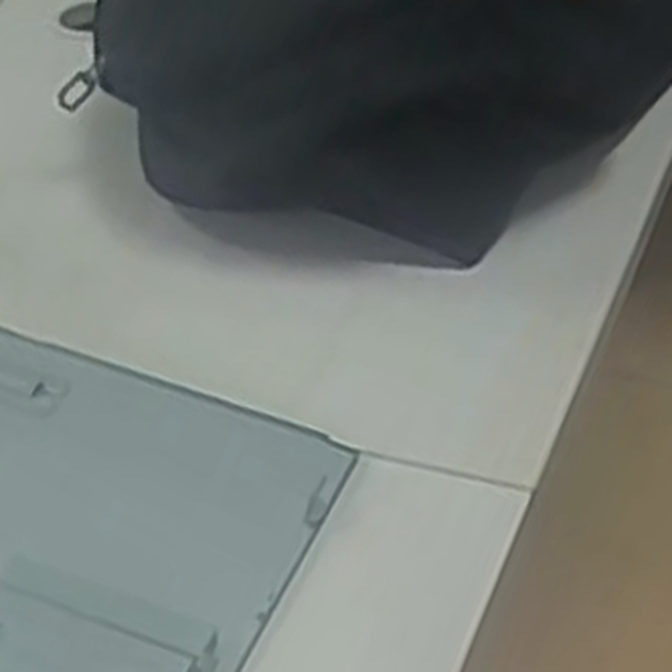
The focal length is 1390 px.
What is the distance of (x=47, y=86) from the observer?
1.02 metres

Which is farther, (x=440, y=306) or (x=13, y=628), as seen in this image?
(x=440, y=306)

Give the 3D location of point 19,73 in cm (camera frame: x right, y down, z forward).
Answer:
(-24.1, -19.9, 105.4)

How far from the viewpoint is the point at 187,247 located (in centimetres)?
78.4

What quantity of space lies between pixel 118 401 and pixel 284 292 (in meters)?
0.15

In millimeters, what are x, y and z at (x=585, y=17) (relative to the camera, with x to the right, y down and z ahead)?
(142, -182, 822)

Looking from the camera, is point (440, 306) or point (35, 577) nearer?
point (35, 577)

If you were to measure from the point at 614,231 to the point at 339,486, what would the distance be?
267mm

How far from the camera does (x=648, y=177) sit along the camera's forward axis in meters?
0.86

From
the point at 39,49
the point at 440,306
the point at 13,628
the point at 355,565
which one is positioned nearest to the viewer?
the point at 13,628

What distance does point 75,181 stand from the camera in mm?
796

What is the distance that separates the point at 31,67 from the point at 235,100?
340 millimetres

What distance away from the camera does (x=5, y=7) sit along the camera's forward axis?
3.550 ft

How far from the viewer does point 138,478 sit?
0.62m

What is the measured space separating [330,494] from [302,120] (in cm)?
23.6

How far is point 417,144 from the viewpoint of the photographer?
75.8 cm

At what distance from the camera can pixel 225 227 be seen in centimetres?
78.8

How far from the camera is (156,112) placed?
78.1 centimetres

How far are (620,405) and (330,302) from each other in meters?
1.14

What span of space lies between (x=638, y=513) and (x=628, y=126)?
2.821 ft

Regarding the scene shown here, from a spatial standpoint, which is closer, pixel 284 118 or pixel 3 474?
pixel 3 474

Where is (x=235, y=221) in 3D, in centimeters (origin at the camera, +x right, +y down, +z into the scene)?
(-5.7, -6.4, 78.8)

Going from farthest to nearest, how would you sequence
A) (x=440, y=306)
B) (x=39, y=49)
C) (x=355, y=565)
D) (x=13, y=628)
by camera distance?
(x=39, y=49), (x=440, y=306), (x=355, y=565), (x=13, y=628)
